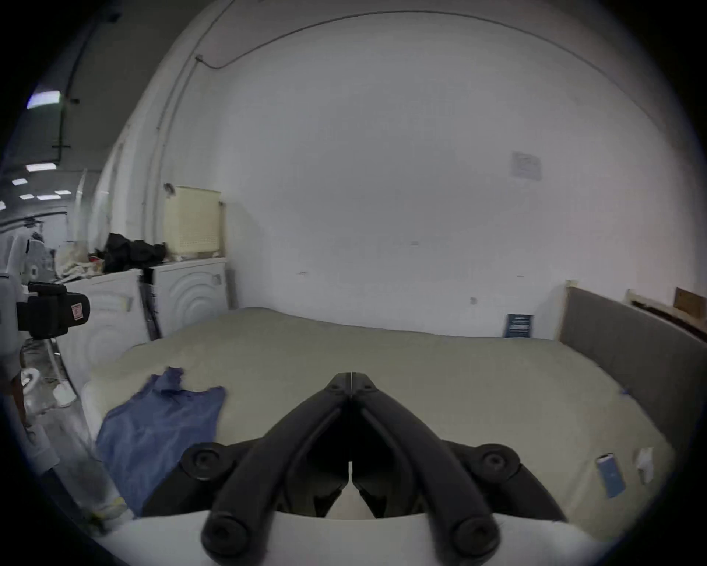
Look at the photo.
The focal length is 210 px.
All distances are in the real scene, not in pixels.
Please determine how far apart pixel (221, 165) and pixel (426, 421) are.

roughly 205.2 centimetres

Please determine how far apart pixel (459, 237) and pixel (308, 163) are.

roughly 98.0 centimetres

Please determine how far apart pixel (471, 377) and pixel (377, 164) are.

roughly 110.9 centimetres

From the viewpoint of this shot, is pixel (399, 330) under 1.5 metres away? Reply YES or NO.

YES

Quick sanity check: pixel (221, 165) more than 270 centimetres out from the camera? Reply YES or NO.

NO

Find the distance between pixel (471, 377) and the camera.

Around 61.2 centimetres.

